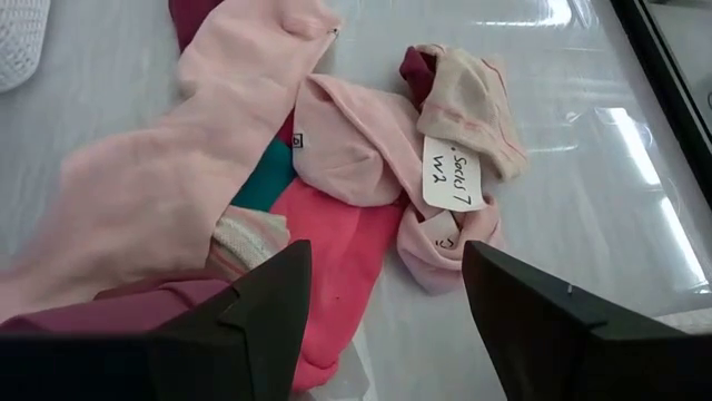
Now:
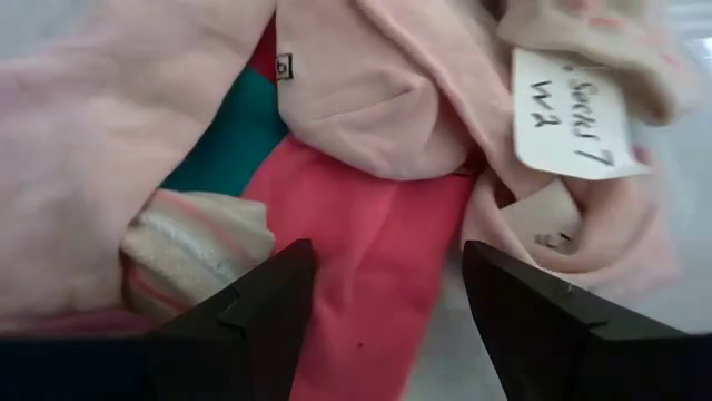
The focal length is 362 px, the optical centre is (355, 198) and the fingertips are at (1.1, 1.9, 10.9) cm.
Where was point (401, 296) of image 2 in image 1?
[360, 272]
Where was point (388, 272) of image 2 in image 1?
[354, 258]
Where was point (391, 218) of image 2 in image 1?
[357, 228]
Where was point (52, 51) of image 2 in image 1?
[168, 124]
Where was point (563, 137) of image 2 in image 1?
[447, 188]
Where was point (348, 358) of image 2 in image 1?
[331, 305]
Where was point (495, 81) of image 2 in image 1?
[413, 155]
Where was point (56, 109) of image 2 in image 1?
[172, 157]
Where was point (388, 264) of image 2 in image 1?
[355, 254]
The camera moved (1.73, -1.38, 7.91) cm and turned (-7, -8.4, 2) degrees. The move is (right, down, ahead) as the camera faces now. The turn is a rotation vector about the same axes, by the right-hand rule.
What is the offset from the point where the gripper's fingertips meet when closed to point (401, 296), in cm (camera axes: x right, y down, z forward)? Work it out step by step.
Same point in image 1: (360, 272)
Lens distortion: small
Without the rotation = (360, 272) rotated by (7, 8.4, -2) degrees = (415, 226)
Disparity in y = 226 - 296 = -70 px
Pixels from centre = 226 - 198 = 28 px
Depth = (focal length · move down - pixels from centre · move ahead) / disparity = (362 · (-1.38) - 28 · 7.91) / (-70) = (-499.56 - 221.48) / (-70) = -721.04 / (-70) = 10.3 cm
Right of the camera = (x - centre x) · depth / focal length = (401 - 355) · 10.3 / 362 = 1.3 cm
Down from the camera = (y - centre y) · depth / focal length = (296 - 198) · 10.3 / 362 = 2.8 cm
Offset = (right, down, depth) - fingertips = (1.3, 2.8, 10.3) - (1.1, 1.9, 10.9) = (0.2, 0.9, -0.6) cm
Would closing now pinch that exact spot? yes
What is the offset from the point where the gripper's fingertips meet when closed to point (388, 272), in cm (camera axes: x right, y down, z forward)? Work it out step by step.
Same point in image 1: (354, 258)
Lens distortion: small
Without the rotation = (354, 258) rotated by (7, 8.4, -2) degrees = (408, 213)
Disparity in y = 213 - 272 = -59 px
Pixels from centre = 213 - 198 = 15 px
Depth = (focal length · move down - pixels from centre · move ahead) / disparity = (362 · (-1.38) - 15 · 7.91) / (-59) = (-499.56 - 118.65) / (-59) = -618.21 / (-59) = 10.5 cm
Right of the camera = (x - centre x) · depth / focal length = (388 - 355) · 10.5 / 362 = 1.0 cm
Down from the camera = (y - centre y) · depth / focal length = (272 - 198) · 10.5 / 362 = 2.1 cm
Offset = (right, down, depth) - fingertips = (1.0, 2.1, 10.5) - (1.1, 1.9, 10.9) = (-0.1, 0.2, -0.4) cm
Would closing now pinch that exact spot? yes
